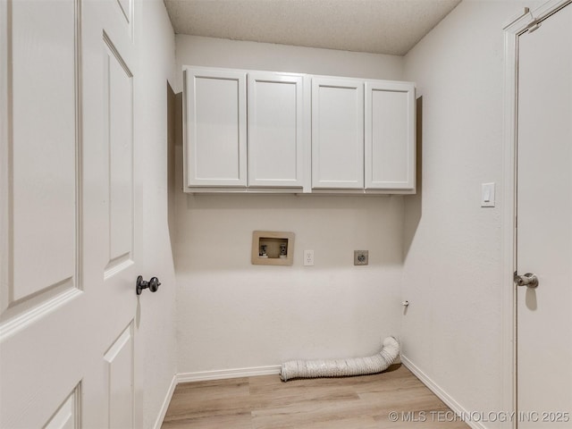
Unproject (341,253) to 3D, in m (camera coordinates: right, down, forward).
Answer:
(0.43, 0.30, 2.20)

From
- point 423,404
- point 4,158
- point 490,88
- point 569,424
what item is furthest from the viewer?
point 423,404

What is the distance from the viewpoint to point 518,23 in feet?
4.34

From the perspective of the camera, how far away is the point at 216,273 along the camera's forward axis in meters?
2.07

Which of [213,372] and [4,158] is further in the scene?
[213,372]

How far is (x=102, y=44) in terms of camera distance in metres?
0.71

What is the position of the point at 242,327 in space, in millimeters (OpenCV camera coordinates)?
(-321, 837, 2098)

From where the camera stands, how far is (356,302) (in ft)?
7.29

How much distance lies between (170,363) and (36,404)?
1592 millimetres

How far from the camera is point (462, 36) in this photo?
1.67 meters

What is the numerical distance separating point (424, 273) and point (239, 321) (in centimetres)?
138

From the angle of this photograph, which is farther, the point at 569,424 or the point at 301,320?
the point at 301,320

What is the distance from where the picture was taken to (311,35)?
1994 mm

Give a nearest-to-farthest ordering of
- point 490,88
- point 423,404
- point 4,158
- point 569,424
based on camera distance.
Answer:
point 4,158, point 569,424, point 490,88, point 423,404

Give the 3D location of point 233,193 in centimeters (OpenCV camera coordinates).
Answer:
(-35, -14, 192)

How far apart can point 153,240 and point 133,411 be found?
75 cm

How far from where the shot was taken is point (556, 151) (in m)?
1.17

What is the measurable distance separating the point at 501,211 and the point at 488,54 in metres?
0.83

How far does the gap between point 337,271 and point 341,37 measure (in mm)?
1711

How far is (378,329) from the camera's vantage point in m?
2.25

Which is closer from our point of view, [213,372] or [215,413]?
[215,413]

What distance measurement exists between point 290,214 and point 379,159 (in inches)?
29.0

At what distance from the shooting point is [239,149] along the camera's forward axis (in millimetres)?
1797
